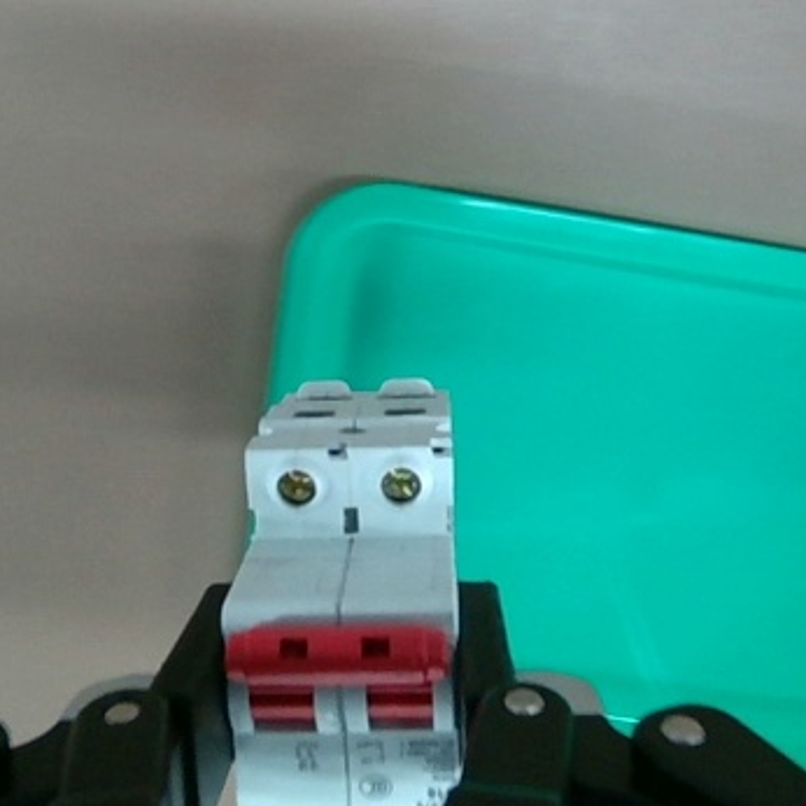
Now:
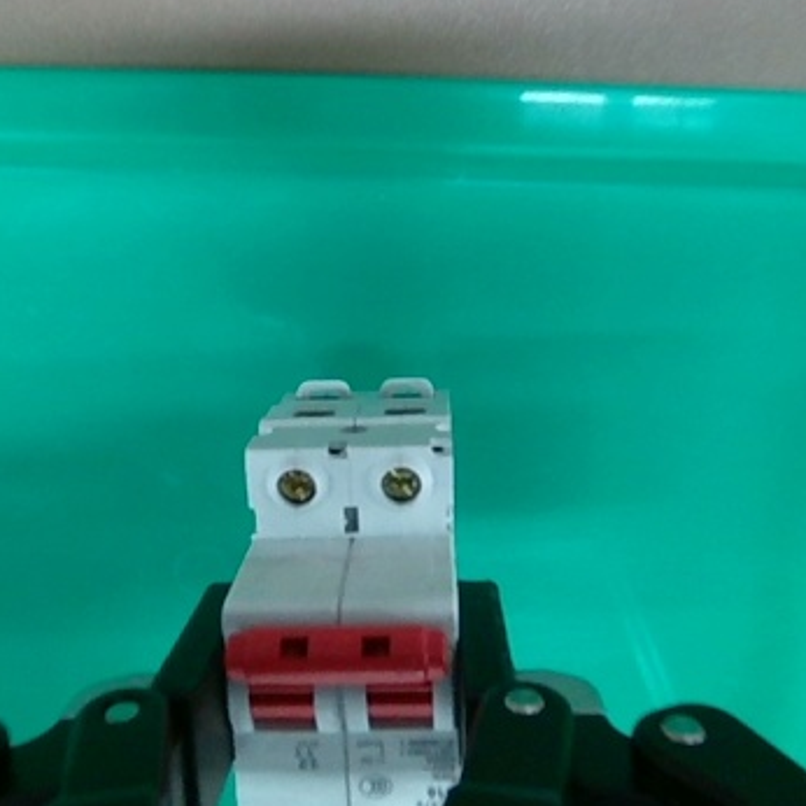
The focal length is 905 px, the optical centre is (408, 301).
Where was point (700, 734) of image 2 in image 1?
on the gripper
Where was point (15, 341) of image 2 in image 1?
[509, 356]
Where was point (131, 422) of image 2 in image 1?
[563, 413]
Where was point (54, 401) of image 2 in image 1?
[521, 395]
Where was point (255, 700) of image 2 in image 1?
moved
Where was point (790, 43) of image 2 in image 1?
out of view
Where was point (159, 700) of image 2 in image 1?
on the gripper
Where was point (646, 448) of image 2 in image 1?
out of view
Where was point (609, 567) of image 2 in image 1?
out of view
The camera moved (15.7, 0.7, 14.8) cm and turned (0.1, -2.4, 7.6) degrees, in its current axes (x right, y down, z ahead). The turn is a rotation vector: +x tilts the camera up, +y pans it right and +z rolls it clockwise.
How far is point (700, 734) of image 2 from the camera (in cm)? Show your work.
In image 1: it moves with the camera, so can't triangulate
Estimated depth ≈ 10.5 cm
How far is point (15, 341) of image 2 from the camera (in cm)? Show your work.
In image 1: (509, 356)
Lens distortion: small
With the camera's turn undone = (509, 356) rotated by (-0.1, 2.4, -7.6) degrees = (554, 341)
Parallax in x = 554 − 15 = 539 px
Pixels from centre = 554 − 408 = 146 px
Depth = (focal length × move right − pixels from centre × move ahead) / parallax = (905 × 15.7 − 146 × 14.8) / 539 = (14208.5 − 2160.8) / 539 = 12047.7 / 539 = 22.4 cm
